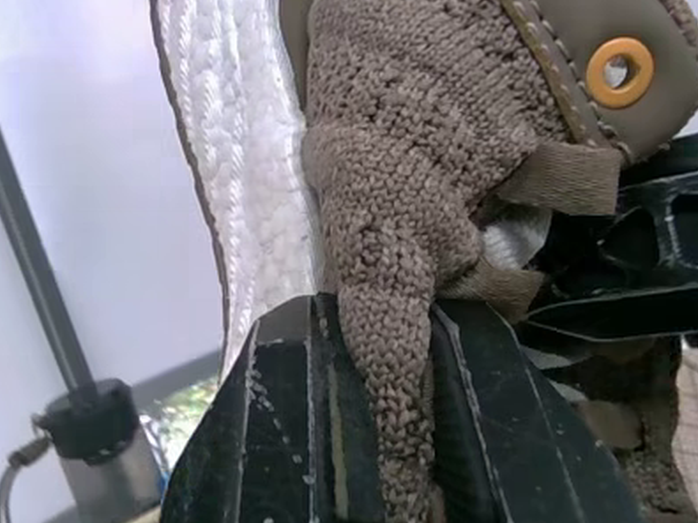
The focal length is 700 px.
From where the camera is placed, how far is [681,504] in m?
0.109

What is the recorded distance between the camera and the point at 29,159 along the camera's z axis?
2.390 ft

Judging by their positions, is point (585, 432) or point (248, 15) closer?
point (585, 432)

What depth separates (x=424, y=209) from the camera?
0.078m

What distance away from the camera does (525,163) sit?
0.087m

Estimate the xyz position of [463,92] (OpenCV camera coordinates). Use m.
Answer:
(0.013, -0.020, 0.083)

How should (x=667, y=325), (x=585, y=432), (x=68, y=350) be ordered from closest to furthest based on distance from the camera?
(x=585, y=432), (x=667, y=325), (x=68, y=350)

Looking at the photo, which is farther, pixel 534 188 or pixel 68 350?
pixel 68 350

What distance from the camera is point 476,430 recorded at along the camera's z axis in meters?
0.064

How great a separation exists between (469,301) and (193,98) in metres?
0.064

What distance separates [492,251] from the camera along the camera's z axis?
88 millimetres

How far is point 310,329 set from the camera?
0.241 ft

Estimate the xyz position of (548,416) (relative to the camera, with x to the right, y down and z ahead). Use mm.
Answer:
(19, 14, 66)

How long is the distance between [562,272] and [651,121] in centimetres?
2.3

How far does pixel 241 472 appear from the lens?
0.059 meters

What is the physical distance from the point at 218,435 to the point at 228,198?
56 mm

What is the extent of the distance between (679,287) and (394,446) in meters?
0.044

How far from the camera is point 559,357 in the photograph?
0.106 metres

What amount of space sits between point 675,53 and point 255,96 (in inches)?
2.27

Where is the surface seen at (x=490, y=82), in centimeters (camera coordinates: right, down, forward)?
(1.7, -2.1, 8.4)

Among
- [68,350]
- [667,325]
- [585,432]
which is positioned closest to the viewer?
[585,432]

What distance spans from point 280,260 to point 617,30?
0.170ft

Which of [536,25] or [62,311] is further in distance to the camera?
[62,311]
